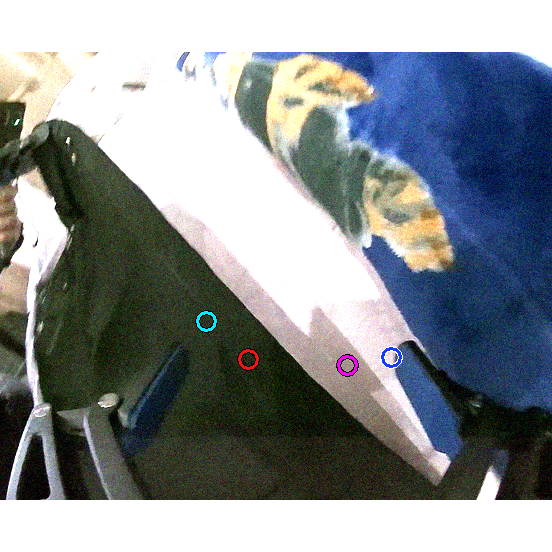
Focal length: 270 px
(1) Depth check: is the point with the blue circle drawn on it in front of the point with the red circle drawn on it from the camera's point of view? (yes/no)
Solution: Yes.
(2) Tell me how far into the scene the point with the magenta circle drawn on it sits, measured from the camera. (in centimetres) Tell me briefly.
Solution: Depth: 14.1 cm.
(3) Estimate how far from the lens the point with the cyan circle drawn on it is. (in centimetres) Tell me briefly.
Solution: Looks like 18.0 cm.
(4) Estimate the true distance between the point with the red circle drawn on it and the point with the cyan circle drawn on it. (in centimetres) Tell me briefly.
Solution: Best guess: 4.1 cm.
